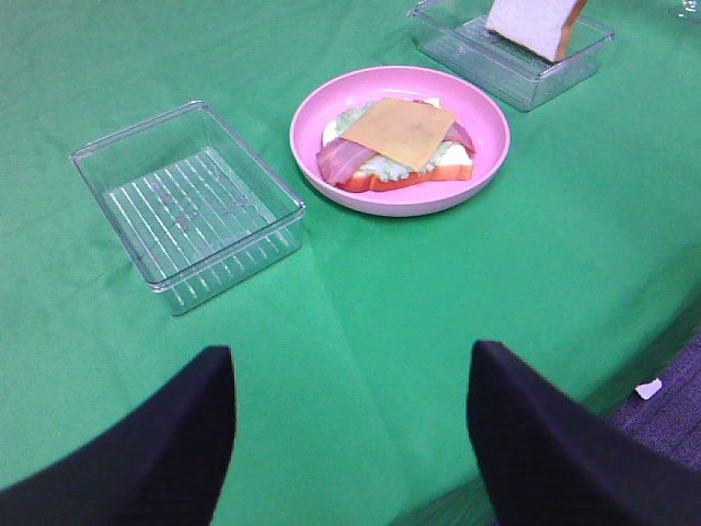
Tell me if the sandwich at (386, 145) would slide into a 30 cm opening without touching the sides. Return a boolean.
True
